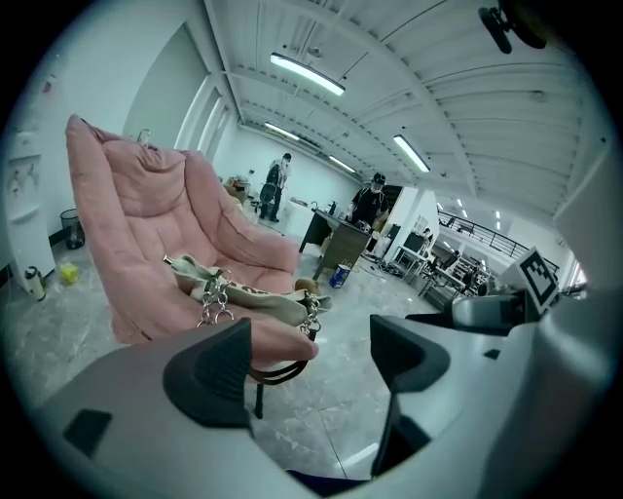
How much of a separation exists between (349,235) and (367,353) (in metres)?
1.160

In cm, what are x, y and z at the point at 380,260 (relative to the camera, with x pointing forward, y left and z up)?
(403.3, -198.1, -35.7)

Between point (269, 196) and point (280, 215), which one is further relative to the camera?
point (280, 215)

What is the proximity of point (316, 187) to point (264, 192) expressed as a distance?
101.15 inches

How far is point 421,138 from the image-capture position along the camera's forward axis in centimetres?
205.0

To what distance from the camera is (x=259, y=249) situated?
63.6 cm

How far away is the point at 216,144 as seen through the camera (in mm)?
3212

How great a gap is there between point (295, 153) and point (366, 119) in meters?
2.922

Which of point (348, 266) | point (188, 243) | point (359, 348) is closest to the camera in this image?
point (188, 243)

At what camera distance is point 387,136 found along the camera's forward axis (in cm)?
258.6

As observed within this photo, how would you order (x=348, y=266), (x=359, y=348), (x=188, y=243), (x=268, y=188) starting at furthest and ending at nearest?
(x=268, y=188)
(x=348, y=266)
(x=359, y=348)
(x=188, y=243)

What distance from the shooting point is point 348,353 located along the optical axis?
0.942 meters

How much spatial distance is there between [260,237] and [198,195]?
1.092 feet

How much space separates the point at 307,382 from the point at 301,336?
727 mm

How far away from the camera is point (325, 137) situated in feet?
12.944

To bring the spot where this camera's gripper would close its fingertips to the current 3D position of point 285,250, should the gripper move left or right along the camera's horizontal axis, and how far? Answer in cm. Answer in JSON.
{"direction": "left", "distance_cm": 13.2}

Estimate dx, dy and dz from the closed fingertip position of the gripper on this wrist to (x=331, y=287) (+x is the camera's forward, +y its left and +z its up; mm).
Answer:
(1663, -234, -424)

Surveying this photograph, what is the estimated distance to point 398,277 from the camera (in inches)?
139.21

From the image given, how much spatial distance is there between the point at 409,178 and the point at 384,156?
101.1cm

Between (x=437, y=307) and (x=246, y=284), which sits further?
(x=437, y=307)

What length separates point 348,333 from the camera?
1.137 meters

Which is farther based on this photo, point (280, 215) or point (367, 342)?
point (280, 215)

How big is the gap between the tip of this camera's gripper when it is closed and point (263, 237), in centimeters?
60.6

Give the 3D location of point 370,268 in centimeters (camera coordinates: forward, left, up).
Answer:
(319.5, -133.1, -45.7)

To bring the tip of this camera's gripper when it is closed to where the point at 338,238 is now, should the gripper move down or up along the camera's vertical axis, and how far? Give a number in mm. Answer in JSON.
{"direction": "up", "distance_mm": 164}

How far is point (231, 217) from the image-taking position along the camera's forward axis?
2.023ft

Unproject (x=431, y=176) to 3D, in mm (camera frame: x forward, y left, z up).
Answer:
(3075, -3223, 1928)
